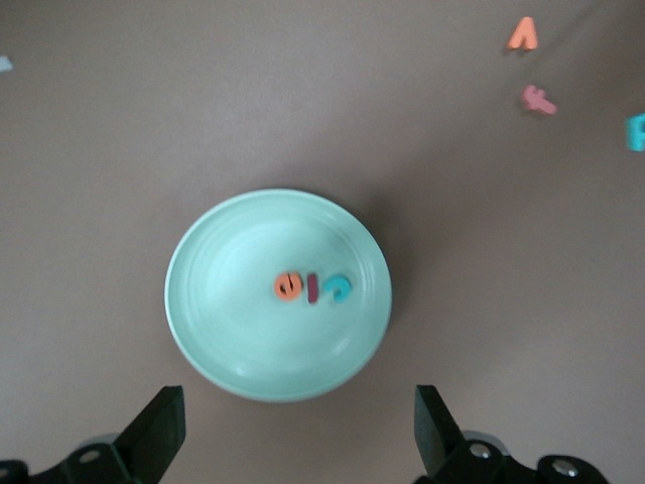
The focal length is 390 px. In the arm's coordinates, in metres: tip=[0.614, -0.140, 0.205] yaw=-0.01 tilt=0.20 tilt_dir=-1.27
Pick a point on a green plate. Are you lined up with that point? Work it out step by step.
Green plate: pixel (217, 333)
Going straight down, the gripper lands at: (300, 256)
Offset right in the image ≈ -0.080 m
Offset up in the image ≈ -0.070 m
Image right, in the arm's axes = (cos(yaw), sin(yaw)) = (cos(-0.01), sin(-0.01)) = (1.000, -0.010)
Image up, in the arm's axes = (-sin(yaw), cos(yaw)) = (0.010, 1.000)
Move = offset right × image right + offset up × image up = -0.080 × (1.000, -0.010) + (-0.070) × (0.010, 1.000) = (-0.081, -0.069) m
Target = tip + move = (0.614, -0.140) + (-0.081, -0.069) = (0.533, -0.209) m
Distance to move = √((-0.081)² + (-0.069)²) = 0.106 m
Lined up (within 0.02 m)? 0.106 ≥ 0.02, so no
